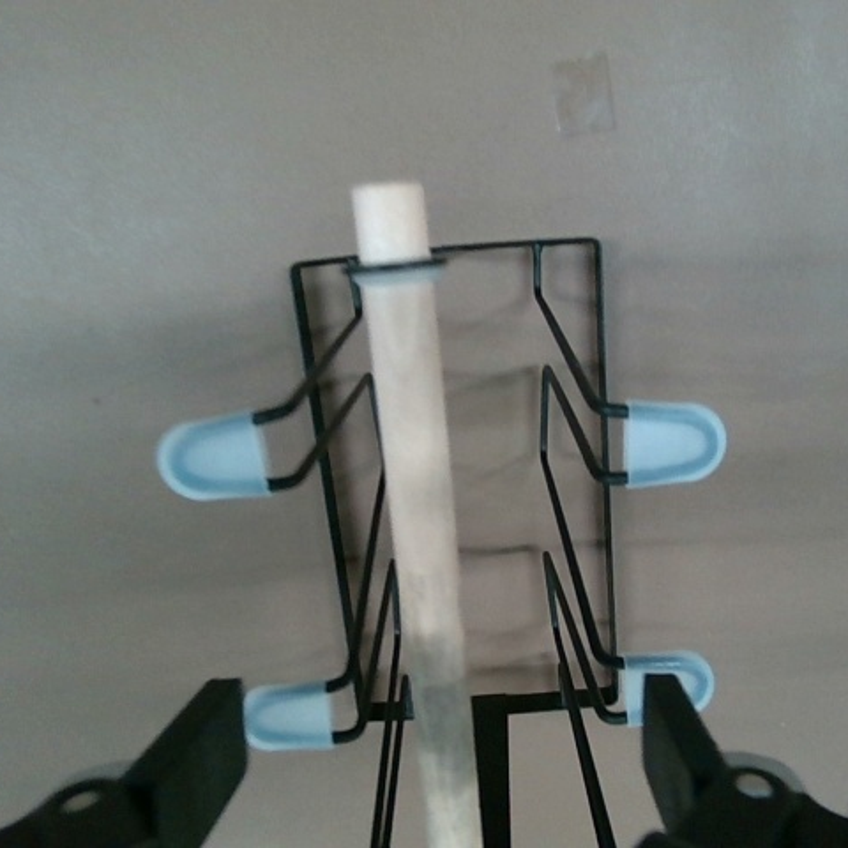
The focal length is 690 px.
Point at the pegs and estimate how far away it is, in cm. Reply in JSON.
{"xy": [221, 460], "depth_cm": 15.9}
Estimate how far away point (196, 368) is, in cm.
30.8
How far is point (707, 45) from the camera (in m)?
0.273
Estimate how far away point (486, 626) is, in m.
0.343
